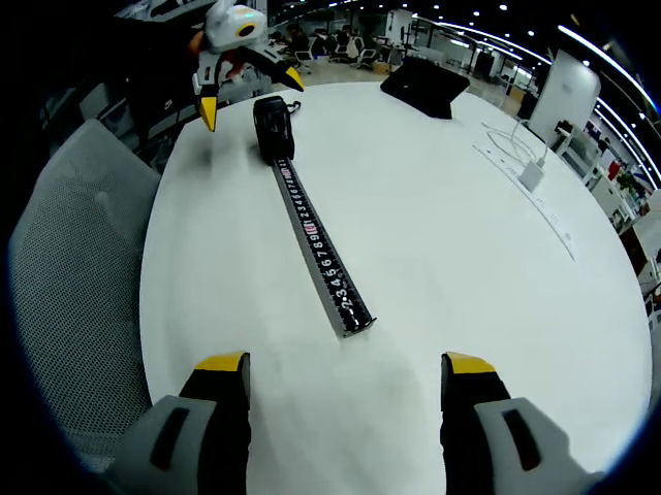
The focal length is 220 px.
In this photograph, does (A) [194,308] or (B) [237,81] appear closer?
(A) [194,308]

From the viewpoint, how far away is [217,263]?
0.627 feet

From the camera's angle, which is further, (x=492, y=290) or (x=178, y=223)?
(x=178, y=223)

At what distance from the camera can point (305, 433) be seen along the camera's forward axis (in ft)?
0.39

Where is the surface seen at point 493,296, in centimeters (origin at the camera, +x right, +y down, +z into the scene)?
(15.5, 4.3, 17.8)

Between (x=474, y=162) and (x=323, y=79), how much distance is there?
12.220 ft

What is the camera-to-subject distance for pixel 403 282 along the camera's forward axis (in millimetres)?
187

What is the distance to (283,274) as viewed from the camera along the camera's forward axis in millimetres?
188

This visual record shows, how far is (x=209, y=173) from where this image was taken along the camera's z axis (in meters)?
0.27

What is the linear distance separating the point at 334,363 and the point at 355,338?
0.084ft

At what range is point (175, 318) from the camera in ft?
0.52

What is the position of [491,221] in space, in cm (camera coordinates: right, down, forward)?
(19.7, -4.2, 23.3)

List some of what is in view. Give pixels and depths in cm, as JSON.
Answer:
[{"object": "blade", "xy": [321, 248], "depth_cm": 18.8}]

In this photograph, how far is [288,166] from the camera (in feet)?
0.84

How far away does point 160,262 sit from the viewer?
0.621ft

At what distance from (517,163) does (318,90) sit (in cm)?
54.0

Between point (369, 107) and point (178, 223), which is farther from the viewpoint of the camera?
point (369, 107)

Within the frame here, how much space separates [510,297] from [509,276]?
26mm
